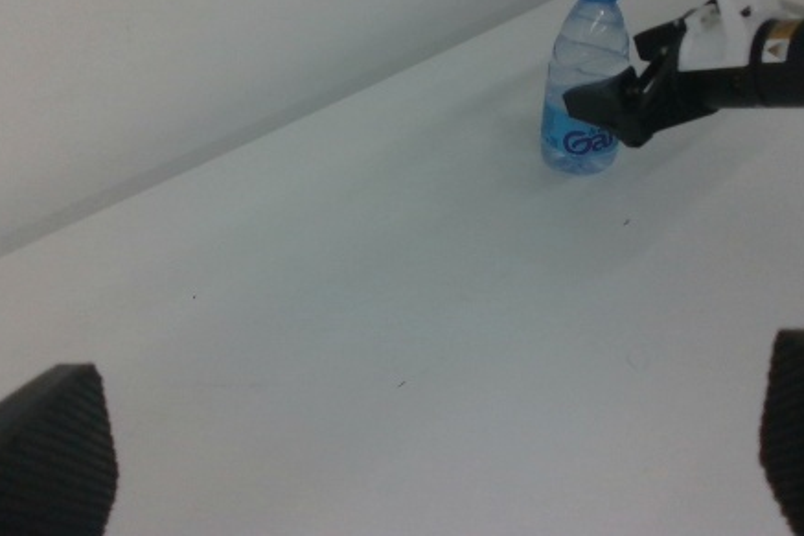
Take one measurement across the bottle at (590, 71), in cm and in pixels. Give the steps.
True span ≈ 5.4 cm
Edge pixels: (548, 66), (617, 75)
Span in pixels = √((617 - 548)² + (75 - 66)²) = 70 px
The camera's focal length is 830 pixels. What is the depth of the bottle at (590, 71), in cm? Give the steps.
Depth = focal length × true span / span in pixels = 830 × 5.4 / 70 = 64.0 cm
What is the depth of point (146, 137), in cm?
71.2
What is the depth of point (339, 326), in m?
0.56
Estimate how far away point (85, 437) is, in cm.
11.1
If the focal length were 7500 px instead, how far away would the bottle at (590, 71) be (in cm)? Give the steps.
Depth = focal length × true span / span in pixels = 7500 × 5.4 / 70 = 578.6 cm
